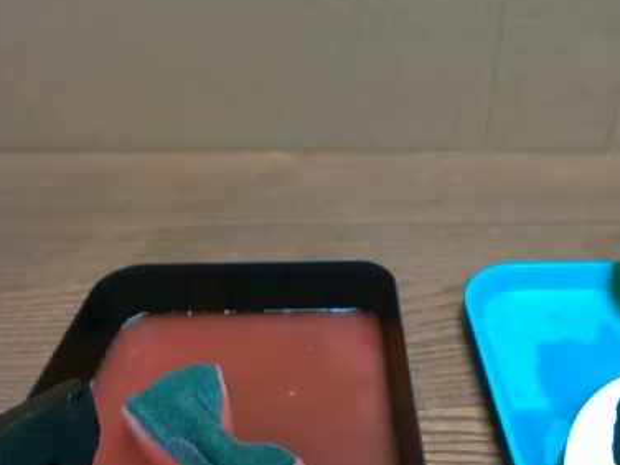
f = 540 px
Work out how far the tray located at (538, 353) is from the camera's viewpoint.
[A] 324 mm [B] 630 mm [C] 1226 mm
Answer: A
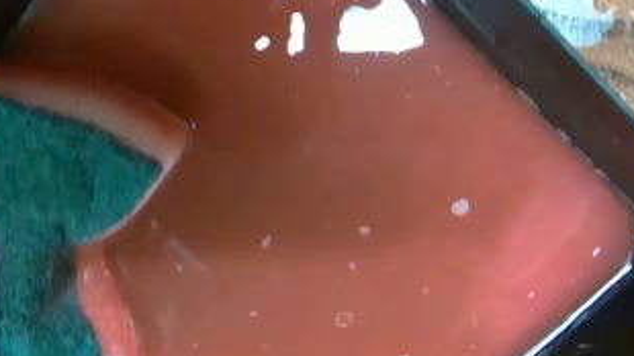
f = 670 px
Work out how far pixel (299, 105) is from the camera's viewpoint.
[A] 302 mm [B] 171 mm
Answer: B
